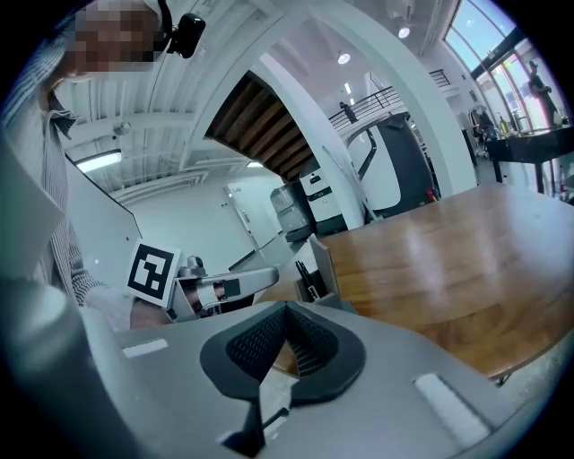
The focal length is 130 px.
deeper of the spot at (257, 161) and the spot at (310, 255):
spot at (257, 161)
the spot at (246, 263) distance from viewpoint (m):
2.90
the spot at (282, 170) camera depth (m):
2.94
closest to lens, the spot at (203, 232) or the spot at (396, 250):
spot at (396, 250)
